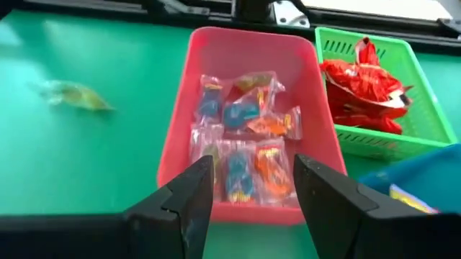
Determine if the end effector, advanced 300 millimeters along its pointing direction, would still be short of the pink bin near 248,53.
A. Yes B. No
B. No
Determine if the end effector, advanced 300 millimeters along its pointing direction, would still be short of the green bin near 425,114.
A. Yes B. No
B. No
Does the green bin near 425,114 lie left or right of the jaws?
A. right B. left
A. right
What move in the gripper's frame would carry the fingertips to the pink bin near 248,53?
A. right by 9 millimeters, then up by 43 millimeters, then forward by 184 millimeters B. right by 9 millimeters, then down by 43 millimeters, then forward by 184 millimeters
A. right by 9 millimeters, then up by 43 millimeters, then forward by 184 millimeters
